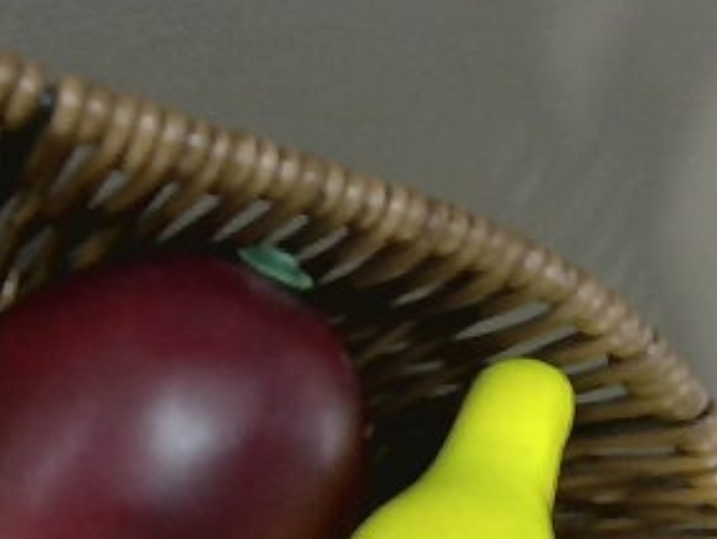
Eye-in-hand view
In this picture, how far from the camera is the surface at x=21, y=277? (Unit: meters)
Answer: 0.179 meters
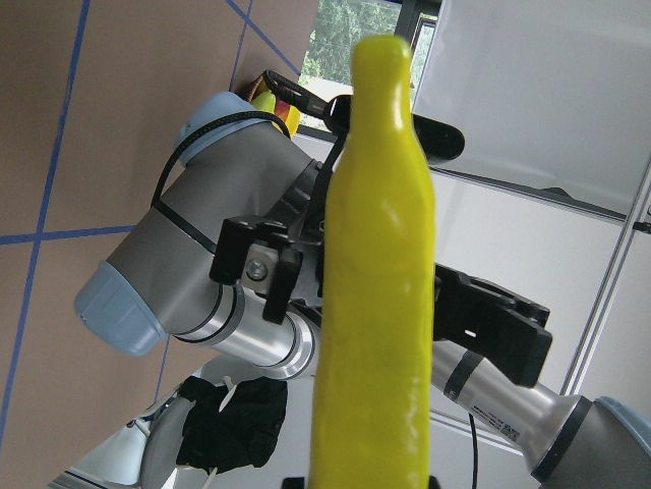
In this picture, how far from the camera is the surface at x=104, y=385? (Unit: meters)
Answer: 0.806 meters
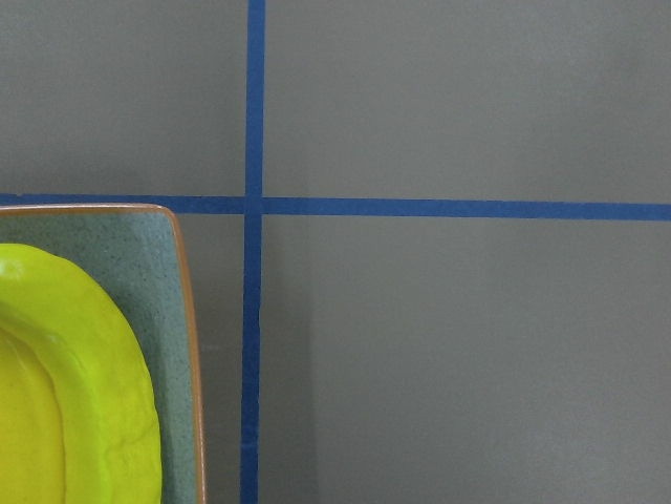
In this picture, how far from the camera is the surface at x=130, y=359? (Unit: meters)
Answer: 0.221 meters
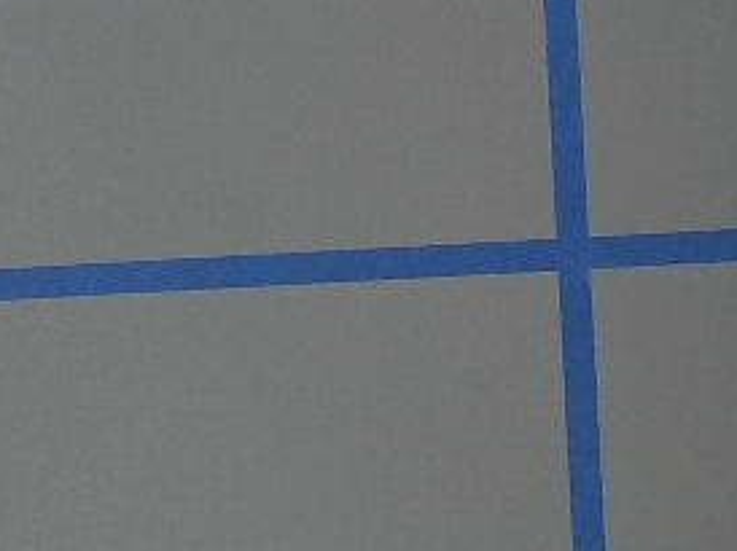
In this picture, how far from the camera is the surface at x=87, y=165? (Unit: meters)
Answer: 0.400 meters
